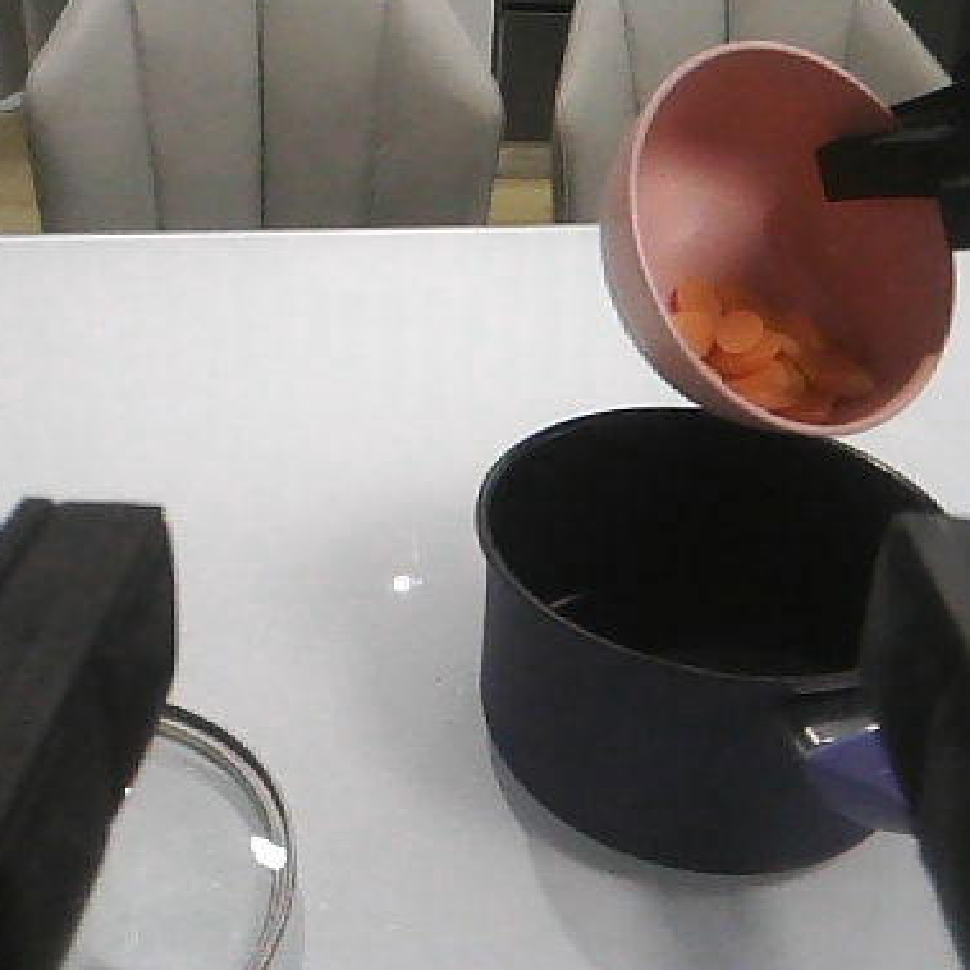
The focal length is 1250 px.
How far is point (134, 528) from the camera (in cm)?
10.1
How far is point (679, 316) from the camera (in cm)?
42.9
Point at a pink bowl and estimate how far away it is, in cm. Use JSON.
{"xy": [715, 198], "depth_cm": 45.9}
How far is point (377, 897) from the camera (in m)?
0.394
